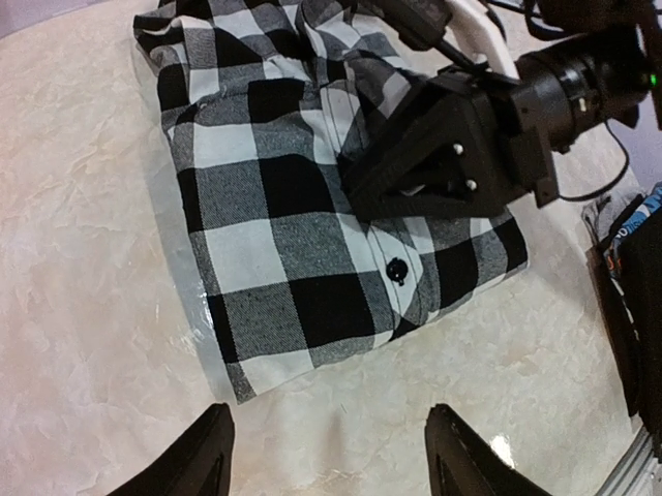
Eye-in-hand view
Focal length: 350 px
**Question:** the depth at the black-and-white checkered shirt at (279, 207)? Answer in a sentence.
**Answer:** The range from the camera to the black-and-white checkered shirt at (279, 207) is 20.3 cm.

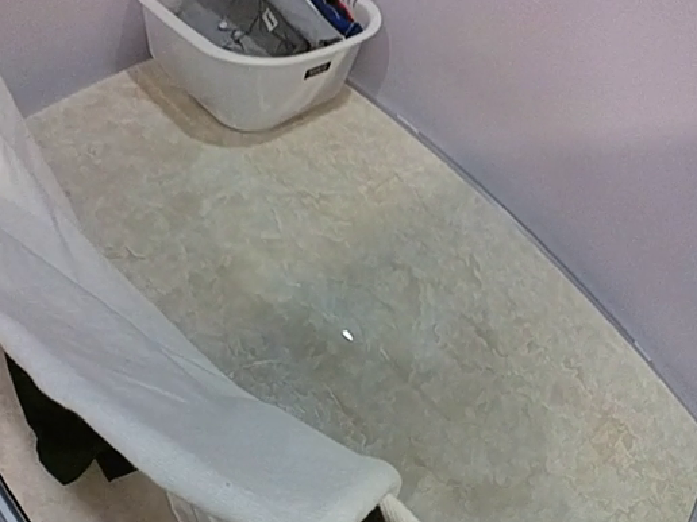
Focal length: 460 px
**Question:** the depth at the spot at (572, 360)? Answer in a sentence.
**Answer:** The range from the camera to the spot at (572, 360) is 55.8 cm.

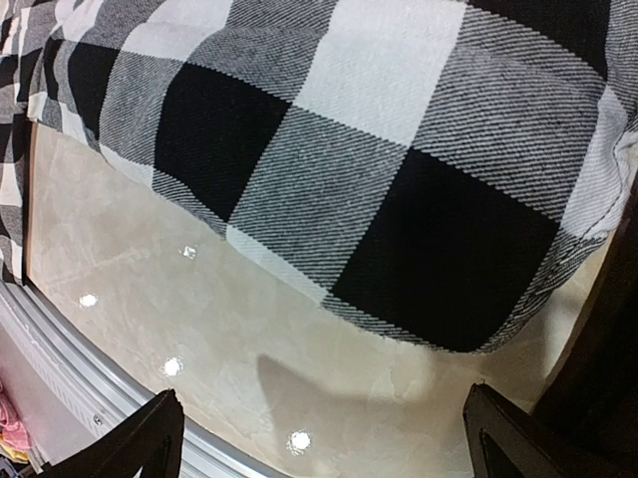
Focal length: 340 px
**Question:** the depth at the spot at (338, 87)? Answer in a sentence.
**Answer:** The range from the camera to the spot at (338, 87) is 8.3 cm.

